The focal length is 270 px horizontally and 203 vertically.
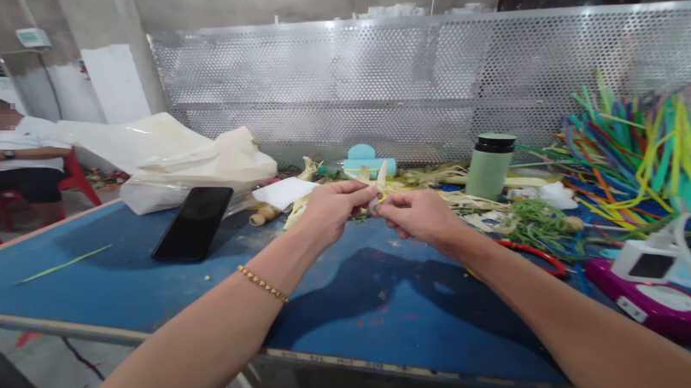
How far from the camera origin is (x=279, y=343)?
26.5 centimetres

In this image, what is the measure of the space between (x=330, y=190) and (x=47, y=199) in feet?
8.910

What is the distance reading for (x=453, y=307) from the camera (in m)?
0.310

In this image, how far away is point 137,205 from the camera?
1.693ft

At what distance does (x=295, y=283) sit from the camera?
0.280m

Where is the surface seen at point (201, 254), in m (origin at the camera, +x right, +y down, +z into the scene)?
(-0.210, 0.116, 0.388)

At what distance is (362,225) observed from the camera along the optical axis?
0.484 meters

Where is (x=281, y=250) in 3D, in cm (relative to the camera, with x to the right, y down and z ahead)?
(-6.4, 7.4, 27.0)

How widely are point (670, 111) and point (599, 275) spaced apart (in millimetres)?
614

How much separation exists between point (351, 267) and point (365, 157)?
0.463 m

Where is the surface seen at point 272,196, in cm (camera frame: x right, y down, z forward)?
(-14.6, 0.5, 52.5)

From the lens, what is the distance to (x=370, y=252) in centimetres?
40.6

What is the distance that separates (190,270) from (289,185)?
27.1 cm

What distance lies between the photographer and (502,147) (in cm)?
52.4

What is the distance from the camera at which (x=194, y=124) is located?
30.15 inches

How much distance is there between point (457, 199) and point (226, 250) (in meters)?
0.459

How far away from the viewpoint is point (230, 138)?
38.5 cm
